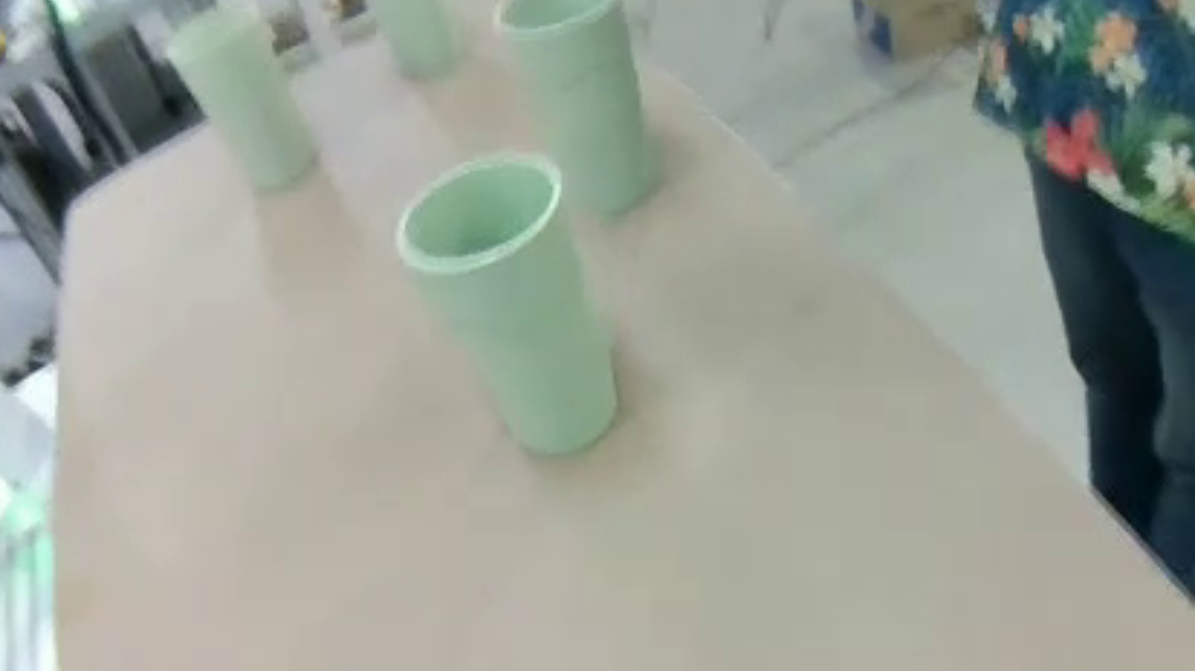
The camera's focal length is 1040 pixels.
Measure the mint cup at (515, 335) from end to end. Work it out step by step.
Real size ≈ 17.2 cm
Opposite edges: (466, 166), (549, 452)
Size in the image = √((549 - 466)² + (452 - 166)²) = 298 px
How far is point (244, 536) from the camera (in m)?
0.63
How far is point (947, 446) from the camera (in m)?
0.56
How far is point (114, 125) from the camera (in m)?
2.02
